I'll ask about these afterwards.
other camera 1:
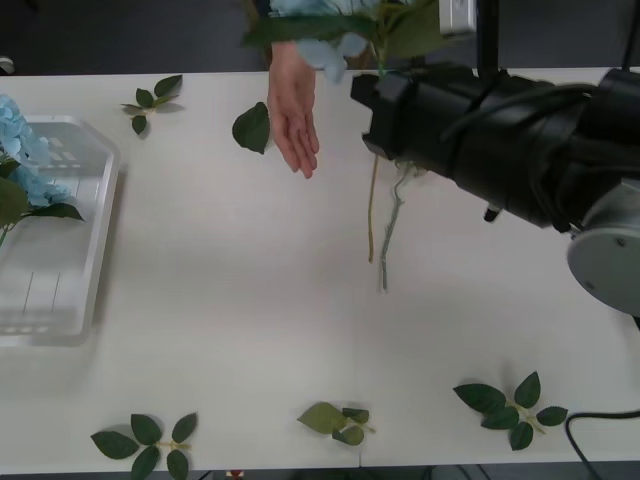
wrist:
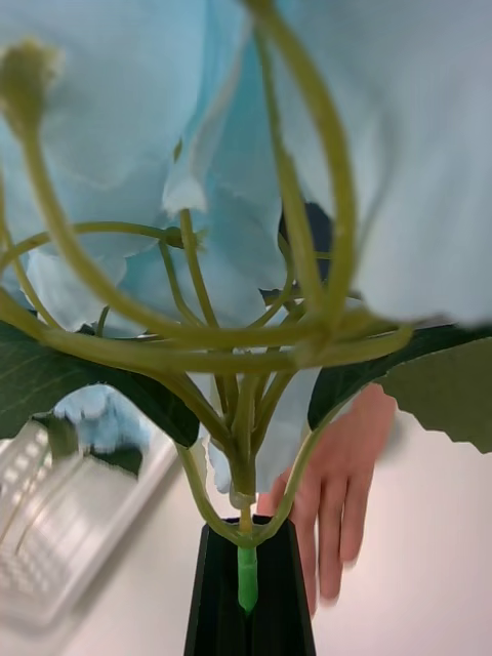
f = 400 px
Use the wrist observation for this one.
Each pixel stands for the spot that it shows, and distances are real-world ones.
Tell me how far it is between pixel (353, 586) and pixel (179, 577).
I'd say 0.216 m.

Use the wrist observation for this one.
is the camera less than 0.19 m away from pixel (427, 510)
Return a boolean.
False

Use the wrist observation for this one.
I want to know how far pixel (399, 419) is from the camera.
About 0.498 m.

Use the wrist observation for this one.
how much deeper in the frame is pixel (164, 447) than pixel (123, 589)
Around 0.084 m deeper.

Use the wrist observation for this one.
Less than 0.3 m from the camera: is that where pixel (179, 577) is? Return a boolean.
False

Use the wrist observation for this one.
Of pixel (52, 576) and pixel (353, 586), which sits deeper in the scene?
That's pixel (52, 576).

